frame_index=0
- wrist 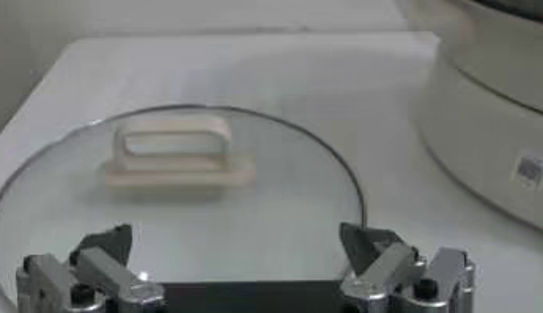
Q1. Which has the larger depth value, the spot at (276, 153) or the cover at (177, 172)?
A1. spot at (276, 153)

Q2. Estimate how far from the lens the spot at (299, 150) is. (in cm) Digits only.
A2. 45.9

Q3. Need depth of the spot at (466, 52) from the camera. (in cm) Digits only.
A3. 36.9

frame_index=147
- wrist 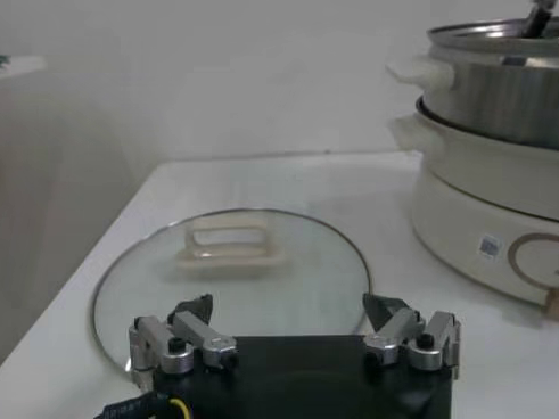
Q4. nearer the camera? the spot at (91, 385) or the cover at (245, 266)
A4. spot at (91, 385)

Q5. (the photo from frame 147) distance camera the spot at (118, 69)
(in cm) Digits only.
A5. 63.5

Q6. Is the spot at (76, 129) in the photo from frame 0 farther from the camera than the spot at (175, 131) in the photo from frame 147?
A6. No

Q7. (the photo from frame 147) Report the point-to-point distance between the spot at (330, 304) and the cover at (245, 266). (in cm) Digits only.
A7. 10.4

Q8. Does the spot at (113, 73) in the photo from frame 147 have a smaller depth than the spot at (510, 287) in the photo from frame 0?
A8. No

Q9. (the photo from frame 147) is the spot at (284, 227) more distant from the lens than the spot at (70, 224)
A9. No

